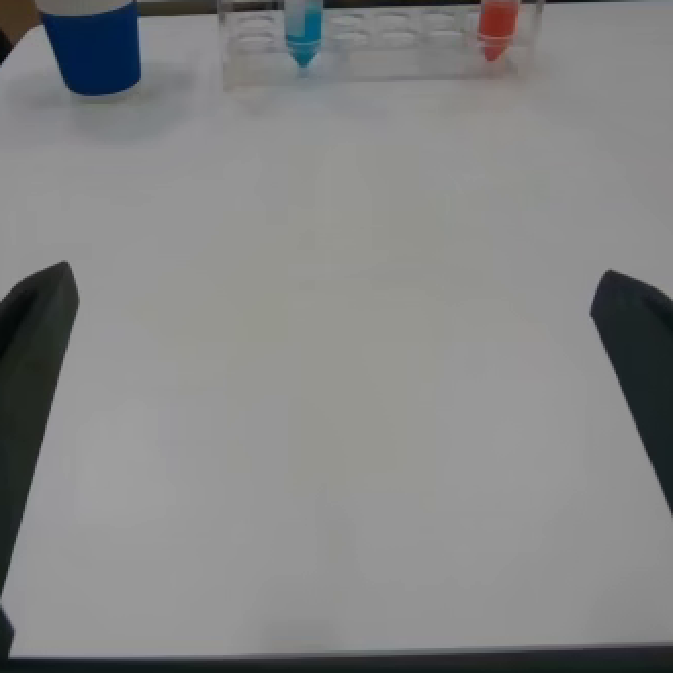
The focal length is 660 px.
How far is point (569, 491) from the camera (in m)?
0.252
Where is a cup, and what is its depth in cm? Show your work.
Position in the image: (76, 21)
Edge pixels: (45, 26), (137, 19)
Span in pixels = √((137 - 45)² + (26 - 19)²) = 92 px
Physical span ≈ 6.4 cm
Depth = focal length · physical span / span in pixels = 660 · 6.4 / 92 = 45.9 cm
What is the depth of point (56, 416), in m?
0.286
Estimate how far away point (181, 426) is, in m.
0.280
